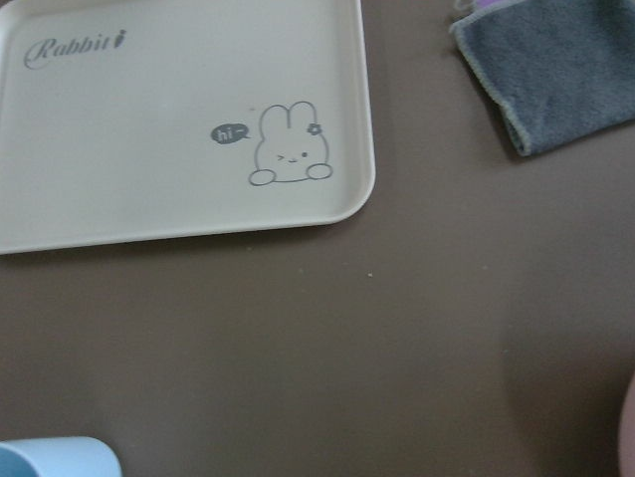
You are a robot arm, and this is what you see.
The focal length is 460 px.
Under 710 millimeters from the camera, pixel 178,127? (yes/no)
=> yes
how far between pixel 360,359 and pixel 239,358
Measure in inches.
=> ~3.1 inches
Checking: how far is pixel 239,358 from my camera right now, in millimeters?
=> ~304 millimeters
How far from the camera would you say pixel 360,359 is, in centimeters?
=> ~29.6 centimeters
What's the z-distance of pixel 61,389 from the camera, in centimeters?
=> ~31.1 centimeters
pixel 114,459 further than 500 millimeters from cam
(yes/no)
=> no
